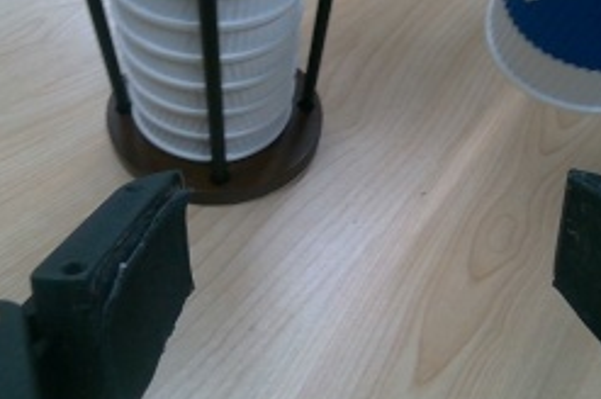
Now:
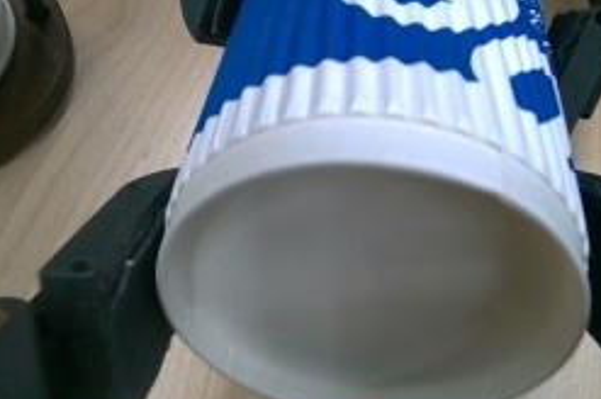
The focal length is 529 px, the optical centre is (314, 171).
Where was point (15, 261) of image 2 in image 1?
[251, 267]
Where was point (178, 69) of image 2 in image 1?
[390, 166]
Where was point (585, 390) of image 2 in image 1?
out of view
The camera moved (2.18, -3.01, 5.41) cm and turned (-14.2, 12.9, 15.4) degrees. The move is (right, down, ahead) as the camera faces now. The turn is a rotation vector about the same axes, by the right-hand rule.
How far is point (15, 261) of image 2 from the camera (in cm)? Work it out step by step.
In image 1: (251, 267)
Lens distortion: small
Without the rotation = (251, 267) rotated by (14.2, -12.9, -15.4) degrees = (139, 167)
Parallax in x = 139 − 15 = 124 px
Pixels from centre = 139 − 314 = -175 px
Depth = (focal length × move right − pixels from centre × move ahead) / parallax = (529 × 2.18 − (-175) × 5.41) / 124 = (1153.22 − (-946.75)) / 124 = 2099.97 / 124 = 16.9 cm
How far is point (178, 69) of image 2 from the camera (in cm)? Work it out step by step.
In image 1: (390, 166)
Lens distortion: small
Without the rotation = (390, 166) rotated by (14.2, -12.9, -15.4) degrees = (249, 29)
Parallax in x = 249 − 178 = 71 px
Pixels from centre = 249 − 314 = -65 px
Depth = (focal length × move right − pixels from centre × move ahead) / parallax = (529 × 2.18 − (-65) × 5.41) / 71 = (1153.22 − (-351.65)) / 71 = 1504.87 / 71 = 21.2 cm
